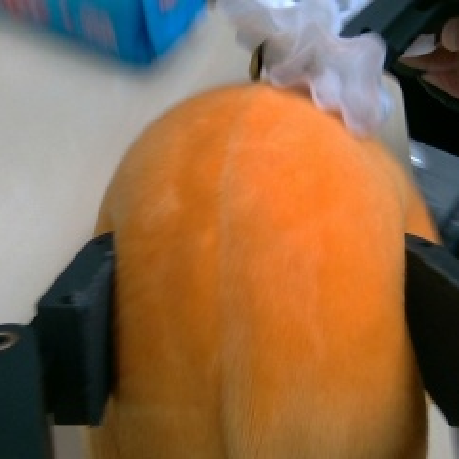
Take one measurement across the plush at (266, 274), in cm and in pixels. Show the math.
Real size ≈ 5.7 cm
Opposite edges: (117, 269), (402, 279)
Size in pixels = √((402 − 117)² + (279 − 269)²) = 285 px
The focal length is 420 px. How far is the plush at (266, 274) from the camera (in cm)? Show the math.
Distance from the camera = focal length × real size / size in pixels = 420 × 5.7 / 285 = 8.4 cm
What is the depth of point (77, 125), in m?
0.25
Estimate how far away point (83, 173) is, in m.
0.23
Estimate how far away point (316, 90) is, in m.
0.10
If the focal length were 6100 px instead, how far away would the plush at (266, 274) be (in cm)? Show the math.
Distance from the camera = focal length × real size / size in pixels = 6100 × 5.7 / 285 = 122.0 cm
